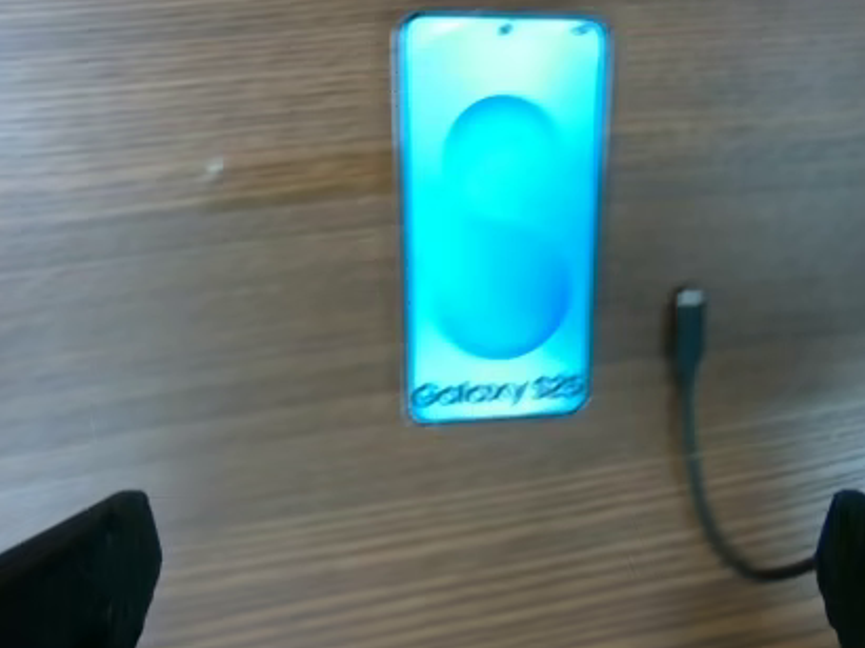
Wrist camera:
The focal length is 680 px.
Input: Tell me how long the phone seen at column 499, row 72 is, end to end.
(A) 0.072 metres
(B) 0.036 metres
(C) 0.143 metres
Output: C
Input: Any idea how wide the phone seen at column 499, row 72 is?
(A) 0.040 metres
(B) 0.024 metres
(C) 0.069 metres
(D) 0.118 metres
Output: C
